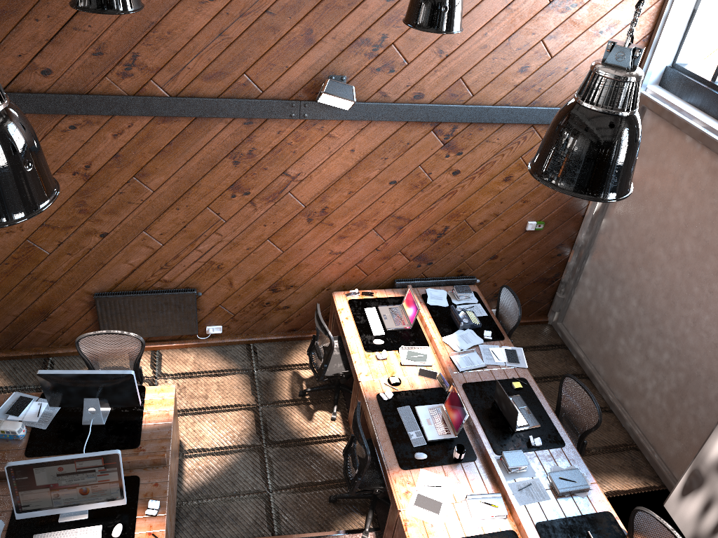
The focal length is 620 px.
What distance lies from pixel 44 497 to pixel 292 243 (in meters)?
3.27

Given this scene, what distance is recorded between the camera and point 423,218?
673cm

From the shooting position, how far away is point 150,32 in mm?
5037

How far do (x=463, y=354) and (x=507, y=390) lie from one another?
1.89 ft

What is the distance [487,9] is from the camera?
5537 mm

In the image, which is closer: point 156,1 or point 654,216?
point 156,1

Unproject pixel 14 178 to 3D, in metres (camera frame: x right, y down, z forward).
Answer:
(-1.09, -0.29, 1.97)

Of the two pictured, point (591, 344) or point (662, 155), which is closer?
point (662, 155)

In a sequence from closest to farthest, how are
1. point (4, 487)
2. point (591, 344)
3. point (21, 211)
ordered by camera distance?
point (21, 211), point (4, 487), point (591, 344)

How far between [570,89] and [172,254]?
170 inches

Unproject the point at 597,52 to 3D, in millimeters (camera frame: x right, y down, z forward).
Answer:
(2314, -2097, 6028)

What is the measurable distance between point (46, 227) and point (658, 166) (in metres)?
5.94

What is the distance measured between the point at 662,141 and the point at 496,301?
2648mm

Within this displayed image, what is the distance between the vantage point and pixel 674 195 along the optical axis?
5.98m

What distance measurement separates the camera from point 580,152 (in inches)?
96.6

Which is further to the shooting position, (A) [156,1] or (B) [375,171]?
(B) [375,171]

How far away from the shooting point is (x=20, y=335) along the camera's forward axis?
6464mm

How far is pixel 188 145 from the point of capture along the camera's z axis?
566cm

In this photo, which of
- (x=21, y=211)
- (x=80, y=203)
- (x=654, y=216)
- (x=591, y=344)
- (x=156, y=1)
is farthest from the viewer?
(x=591, y=344)

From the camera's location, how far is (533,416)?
568 centimetres

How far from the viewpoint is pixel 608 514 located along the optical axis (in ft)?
16.2

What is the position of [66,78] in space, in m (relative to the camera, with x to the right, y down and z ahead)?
(-2.40, -1.56, 5.10)

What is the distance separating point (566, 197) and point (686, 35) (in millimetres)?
1950
